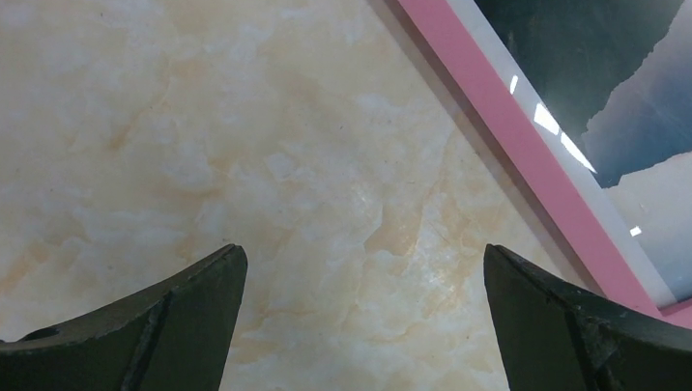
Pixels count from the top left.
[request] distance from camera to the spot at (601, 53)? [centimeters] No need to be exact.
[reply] 23 centimeters
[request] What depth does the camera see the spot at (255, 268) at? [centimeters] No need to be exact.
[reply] 25 centimeters
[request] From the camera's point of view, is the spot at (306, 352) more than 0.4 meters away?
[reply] No
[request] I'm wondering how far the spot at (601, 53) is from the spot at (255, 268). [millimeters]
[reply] 237 millimeters
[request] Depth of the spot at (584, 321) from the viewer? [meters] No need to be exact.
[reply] 0.08 meters
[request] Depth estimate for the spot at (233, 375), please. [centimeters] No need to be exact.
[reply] 25 centimeters
